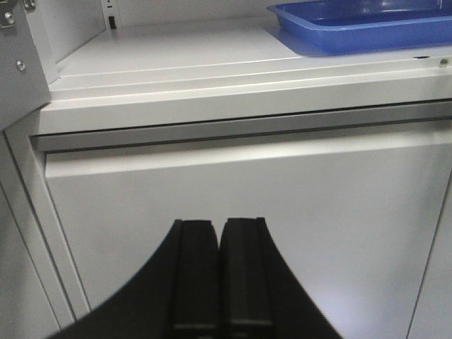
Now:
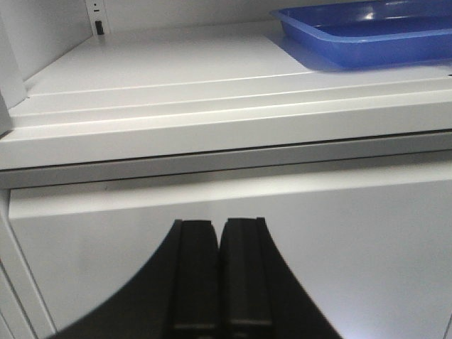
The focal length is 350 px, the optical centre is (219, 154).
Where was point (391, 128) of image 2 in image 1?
[364, 101]
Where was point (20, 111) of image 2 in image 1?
[56, 87]
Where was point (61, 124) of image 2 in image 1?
[90, 97]
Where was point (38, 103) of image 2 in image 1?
[68, 82]
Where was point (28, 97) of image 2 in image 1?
[59, 77]
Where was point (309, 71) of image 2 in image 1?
[298, 56]
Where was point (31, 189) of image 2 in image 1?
[64, 152]
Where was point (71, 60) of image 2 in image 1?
[90, 50]
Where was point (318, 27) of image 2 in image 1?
[312, 19]
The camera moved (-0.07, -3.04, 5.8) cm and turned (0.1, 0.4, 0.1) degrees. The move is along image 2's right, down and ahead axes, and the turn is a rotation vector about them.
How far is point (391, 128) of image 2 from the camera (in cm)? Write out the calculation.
In image 1: (364, 101)
Lens distortion: small
With the camera's turn undone = (364, 101) rotated by (-0.1, -0.4, -0.1) degrees = (361, 102)
Parallax in x = 361 - 391 = -30 px
Pixels from centre = 361 - 219 = 142 px
Depth = (focal length · move right - pixels from centre · move ahead) / parallax = (350 · (-0.07) - 142 · 5.8) / (-30) = (-24.5 - 823.6) / (-30) = -848.1 / (-30) = 28.3 cm
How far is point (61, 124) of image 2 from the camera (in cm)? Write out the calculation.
In image 1: (90, 97)
Lens distortion: small
With the camera's turn undone = (90, 97) rotated by (-0.1, -0.4, -0.1) degrees = (87, 98)
Parallax in x = 87 - 61 = 26 px
Pixels from centre = 87 - 219 = -132 px
Depth = (focal length · move right - pixels from centre · move ahead) / parallax = (350 · (-0.07) - (-132) · 5.8) / 26 = (-24.5 - (-765.6)) / 26 = 741.1 / 26 = 28.5 cm
